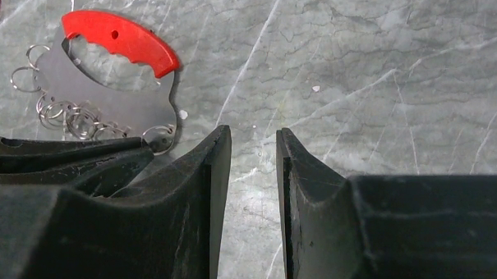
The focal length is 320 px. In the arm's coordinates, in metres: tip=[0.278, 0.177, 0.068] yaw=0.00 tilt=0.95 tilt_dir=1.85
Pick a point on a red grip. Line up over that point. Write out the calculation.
Red grip: at (110, 30)
Going straight down, the gripper lands at: (294, 121)
Error right in the image ≈ -0.145 m
Error up in the image ≈ 0.066 m
Image right, in the arm's axes = (cos(yaw), sin(yaw)) = (cos(0.00), sin(0.00)) = (1.000, 0.000)
Image up, in the arm's axes = (-sin(yaw), cos(yaw)) = (0.000, 1.000)
Move = error right · image right + error up · image up = -0.145 · (1.000, 0.000) + 0.066 · (0.000, 1.000) = (-0.145, 0.066) m
Goal = tip + move = (0.278, 0.177) + (-0.145, 0.066) = (0.133, 0.243) m
Distance to move = √((-0.145)² + 0.066²) = 0.159 m
Lined up before the move (within 0.02 m)? 0.159 ≥ 0.02, so no
